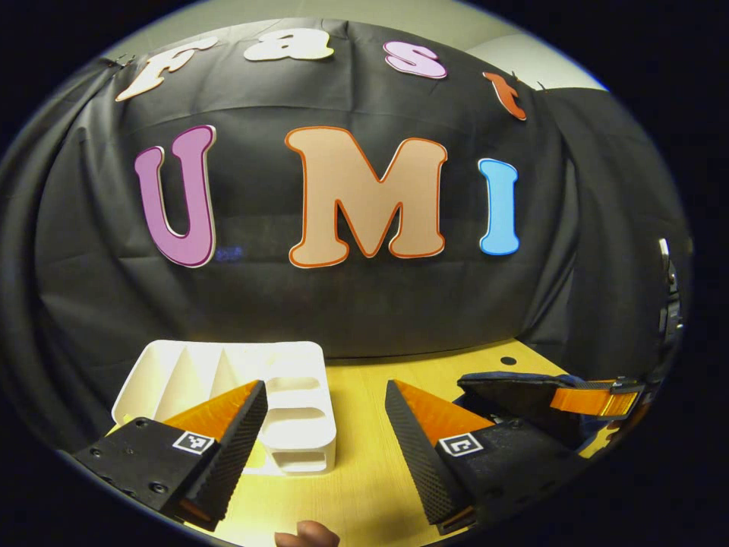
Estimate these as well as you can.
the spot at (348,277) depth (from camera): 46 centimetres
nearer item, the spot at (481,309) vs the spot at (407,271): the spot at (407,271)
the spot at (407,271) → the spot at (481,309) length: 27 centimetres
